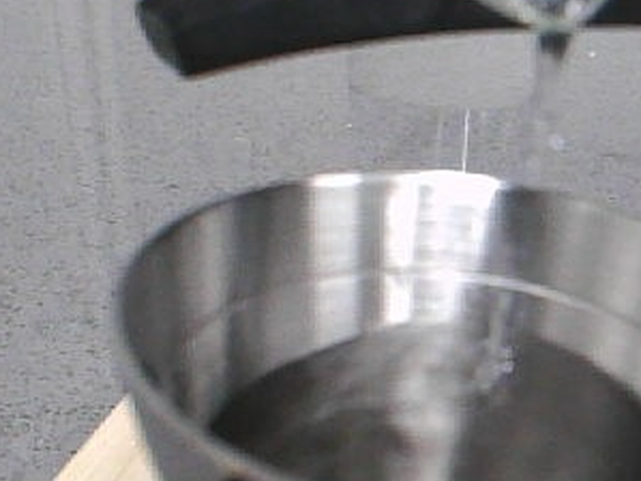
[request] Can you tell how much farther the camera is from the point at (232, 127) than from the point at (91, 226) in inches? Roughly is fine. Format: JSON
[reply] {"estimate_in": 4}
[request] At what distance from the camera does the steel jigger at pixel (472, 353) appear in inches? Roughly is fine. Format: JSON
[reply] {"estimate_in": 6}
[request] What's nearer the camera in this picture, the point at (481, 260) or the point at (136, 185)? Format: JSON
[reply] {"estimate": "point at (481, 260)"}
